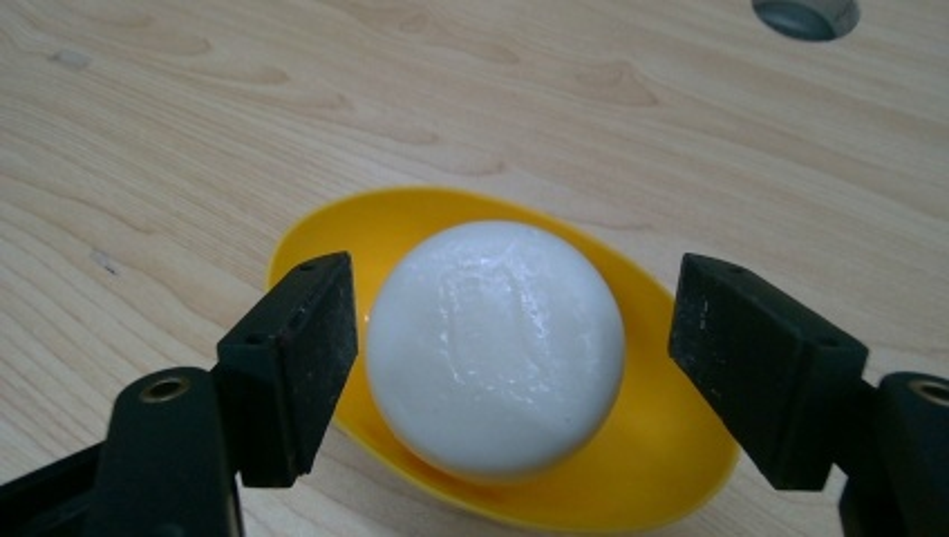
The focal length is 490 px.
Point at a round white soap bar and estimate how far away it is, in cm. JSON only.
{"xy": [495, 350], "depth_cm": 11.4}
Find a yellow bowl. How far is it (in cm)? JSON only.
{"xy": [654, 464], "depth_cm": 12.0}
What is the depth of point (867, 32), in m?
0.231
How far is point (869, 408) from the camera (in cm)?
6.5
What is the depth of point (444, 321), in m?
0.117
